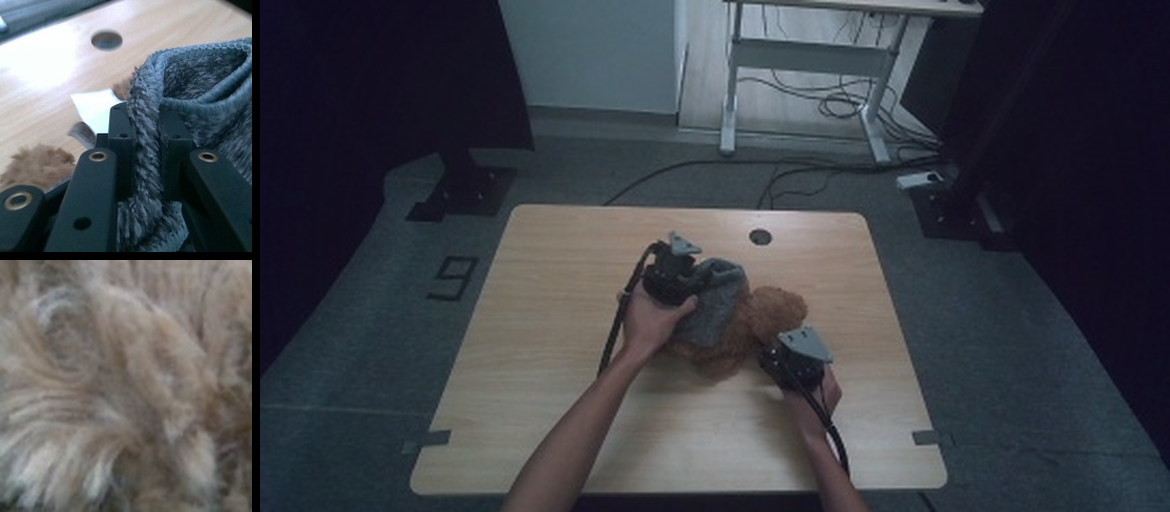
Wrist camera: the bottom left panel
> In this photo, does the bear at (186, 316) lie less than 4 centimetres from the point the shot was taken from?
No
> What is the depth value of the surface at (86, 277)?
~6.9 centimetres
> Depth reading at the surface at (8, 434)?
~7.2 centimetres
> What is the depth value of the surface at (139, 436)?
~6.8 centimetres
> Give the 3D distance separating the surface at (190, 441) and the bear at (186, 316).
~1.7 centimetres
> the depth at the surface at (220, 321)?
~6.7 centimetres
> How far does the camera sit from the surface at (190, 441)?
~6.7 centimetres
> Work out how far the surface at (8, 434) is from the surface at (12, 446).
~0.2 centimetres
